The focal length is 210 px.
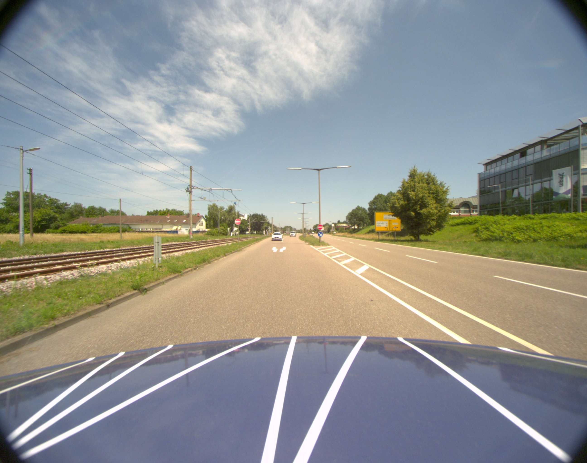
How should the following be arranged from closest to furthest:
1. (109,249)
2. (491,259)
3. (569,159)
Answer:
(491,259) → (109,249) → (569,159)

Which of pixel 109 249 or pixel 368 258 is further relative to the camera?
pixel 109 249

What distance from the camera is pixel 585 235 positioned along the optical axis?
54.9ft

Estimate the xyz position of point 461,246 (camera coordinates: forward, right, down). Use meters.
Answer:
(17.71, 14.36, 1.13)

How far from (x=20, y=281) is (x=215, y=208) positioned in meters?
78.5

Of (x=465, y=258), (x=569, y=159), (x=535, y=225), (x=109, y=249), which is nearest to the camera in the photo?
(x=465, y=258)

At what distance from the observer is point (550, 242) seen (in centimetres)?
1770

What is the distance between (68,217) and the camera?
72624 millimetres

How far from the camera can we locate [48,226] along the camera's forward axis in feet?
202

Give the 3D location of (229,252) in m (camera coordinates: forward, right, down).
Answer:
(15.22, -4.79, 1.36)

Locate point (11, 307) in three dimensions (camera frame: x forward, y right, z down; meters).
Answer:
(3.98, -5.46, 1.42)

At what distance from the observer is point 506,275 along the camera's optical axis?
7.23m

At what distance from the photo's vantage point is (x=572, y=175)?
28.3m

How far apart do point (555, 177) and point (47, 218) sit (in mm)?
110209

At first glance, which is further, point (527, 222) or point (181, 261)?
point (527, 222)

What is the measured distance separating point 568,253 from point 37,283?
2275 centimetres

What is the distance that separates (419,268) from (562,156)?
40845 millimetres

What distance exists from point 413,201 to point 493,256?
1568 centimetres

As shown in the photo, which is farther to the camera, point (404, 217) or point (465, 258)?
point (404, 217)

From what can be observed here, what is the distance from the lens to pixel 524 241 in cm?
1957

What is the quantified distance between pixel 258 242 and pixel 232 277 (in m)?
21.5

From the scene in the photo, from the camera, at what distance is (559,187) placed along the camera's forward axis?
88.4 feet

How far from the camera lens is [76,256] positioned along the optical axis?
11.4 meters
